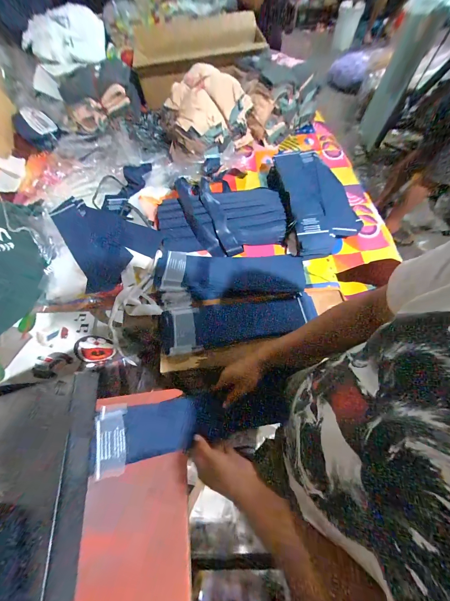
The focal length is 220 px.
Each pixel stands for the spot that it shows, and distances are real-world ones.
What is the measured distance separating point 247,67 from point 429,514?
4.585 feet

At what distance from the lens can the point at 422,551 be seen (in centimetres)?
16.4

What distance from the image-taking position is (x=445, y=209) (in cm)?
163.5

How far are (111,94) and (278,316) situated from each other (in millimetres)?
1279

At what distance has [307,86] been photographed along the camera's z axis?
912mm

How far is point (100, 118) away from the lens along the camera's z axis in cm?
110.0

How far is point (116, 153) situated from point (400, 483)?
1.356 m

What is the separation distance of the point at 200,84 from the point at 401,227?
1690 millimetres

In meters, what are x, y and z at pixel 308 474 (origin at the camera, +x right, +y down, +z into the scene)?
(0.118, 0.246, 0.318)

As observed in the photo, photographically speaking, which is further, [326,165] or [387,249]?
[326,165]

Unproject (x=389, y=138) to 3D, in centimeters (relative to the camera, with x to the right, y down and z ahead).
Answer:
(139.3, -136.8, 189.9)

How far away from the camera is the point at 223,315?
0.745 meters

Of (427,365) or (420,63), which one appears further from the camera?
(420,63)

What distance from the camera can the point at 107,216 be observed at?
88.3 centimetres

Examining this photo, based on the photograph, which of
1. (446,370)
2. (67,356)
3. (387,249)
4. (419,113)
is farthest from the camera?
(419,113)

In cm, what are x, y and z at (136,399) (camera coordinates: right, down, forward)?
(-20.7, 23.2, 52.8)

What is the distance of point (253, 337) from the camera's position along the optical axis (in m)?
0.711

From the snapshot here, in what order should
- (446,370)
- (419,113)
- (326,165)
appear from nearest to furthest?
(446,370), (326,165), (419,113)

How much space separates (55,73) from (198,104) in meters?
0.920

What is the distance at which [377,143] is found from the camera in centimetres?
206.0

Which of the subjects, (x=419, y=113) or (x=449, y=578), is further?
(x=419, y=113)

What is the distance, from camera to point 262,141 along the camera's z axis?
1.018m

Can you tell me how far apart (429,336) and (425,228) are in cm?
211.4
